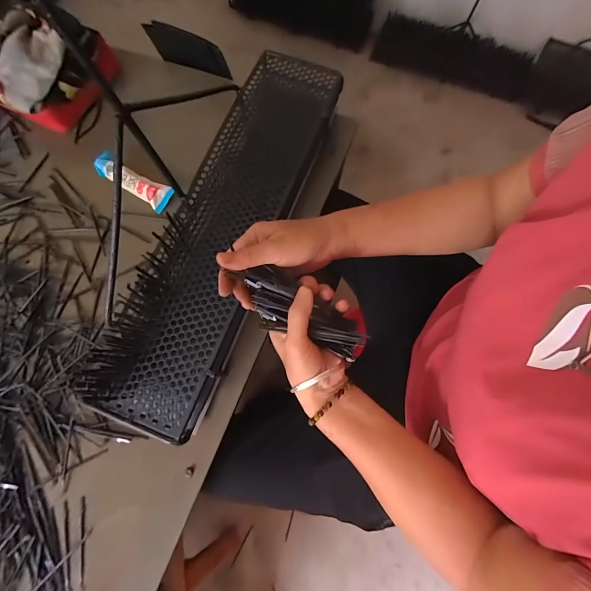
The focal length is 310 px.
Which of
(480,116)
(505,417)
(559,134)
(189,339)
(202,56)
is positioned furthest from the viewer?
(480,116)

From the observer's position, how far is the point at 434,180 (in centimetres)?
121.7

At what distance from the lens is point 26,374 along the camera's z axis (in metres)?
0.470

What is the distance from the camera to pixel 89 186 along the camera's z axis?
1.815 feet

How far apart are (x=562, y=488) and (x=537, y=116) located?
1.675 metres

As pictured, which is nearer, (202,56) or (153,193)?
(153,193)

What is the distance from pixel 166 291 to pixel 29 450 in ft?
1.035

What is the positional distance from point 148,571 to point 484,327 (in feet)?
1.677

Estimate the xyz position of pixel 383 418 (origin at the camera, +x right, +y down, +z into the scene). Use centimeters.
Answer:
(9.0, 12.6, 31.6)

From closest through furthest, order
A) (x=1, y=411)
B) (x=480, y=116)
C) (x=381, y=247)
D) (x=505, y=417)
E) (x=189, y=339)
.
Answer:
(x=505, y=417), (x=381, y=247), (x=189, y=339), (x=1, y=411), (x=480, y=116)

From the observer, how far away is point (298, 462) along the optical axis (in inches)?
18.23

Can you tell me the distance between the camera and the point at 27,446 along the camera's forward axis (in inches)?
17.78

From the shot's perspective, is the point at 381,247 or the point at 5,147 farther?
the point at 5,147

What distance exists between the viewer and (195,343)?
403 mm

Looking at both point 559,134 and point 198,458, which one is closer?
point 559,134

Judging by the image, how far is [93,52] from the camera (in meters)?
0.555

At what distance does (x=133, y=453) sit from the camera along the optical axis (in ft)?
1.473

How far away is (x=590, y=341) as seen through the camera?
20.7cm

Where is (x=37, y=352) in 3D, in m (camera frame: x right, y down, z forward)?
(-0.399, 0.088, 0.476)

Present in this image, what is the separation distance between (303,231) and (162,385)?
0.264 m

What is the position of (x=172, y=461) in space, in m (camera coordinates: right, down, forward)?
(-0.179, 0.241, 0.448)

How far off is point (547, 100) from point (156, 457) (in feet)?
6.015

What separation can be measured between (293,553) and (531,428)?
931 millimetres
